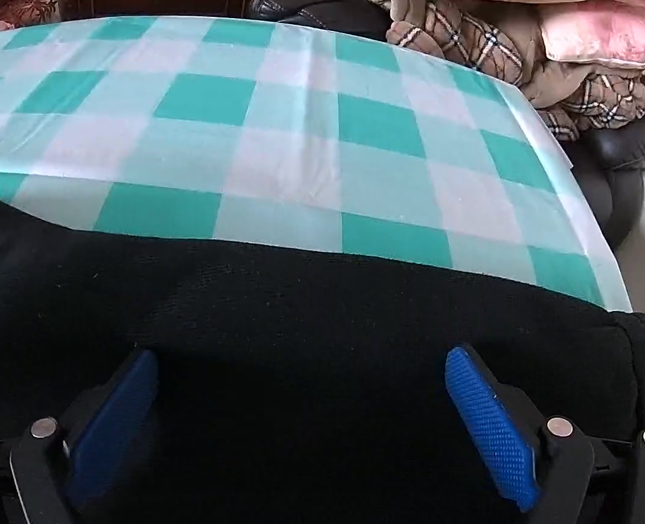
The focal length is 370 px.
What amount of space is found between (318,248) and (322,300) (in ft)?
0.159

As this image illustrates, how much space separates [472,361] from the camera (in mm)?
101

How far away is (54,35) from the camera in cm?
24.0

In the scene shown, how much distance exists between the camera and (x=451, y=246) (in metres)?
0.184

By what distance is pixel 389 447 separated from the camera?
10.6 cm

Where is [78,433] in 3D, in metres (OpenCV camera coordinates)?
(-0.053, 0.039, 0.063)

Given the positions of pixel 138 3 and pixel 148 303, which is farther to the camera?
pixel 138 3

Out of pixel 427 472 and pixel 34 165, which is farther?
pixel 34 165

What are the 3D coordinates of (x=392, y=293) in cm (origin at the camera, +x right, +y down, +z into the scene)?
(2.4, 1.1, 12.7)

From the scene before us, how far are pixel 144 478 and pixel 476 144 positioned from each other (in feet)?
0.895

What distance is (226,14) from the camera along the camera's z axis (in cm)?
74.6

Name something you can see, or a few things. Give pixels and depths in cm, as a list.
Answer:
- green-and-white checked cloth (242,121): 20.5 cm

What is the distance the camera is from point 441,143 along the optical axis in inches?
9.24

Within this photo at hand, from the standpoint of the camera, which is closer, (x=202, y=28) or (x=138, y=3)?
(x=202, y=28)

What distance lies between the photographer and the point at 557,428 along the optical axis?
0.068 m

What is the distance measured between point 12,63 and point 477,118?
412 mm

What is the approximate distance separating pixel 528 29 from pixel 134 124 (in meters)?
0.610

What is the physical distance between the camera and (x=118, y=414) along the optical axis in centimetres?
7.9
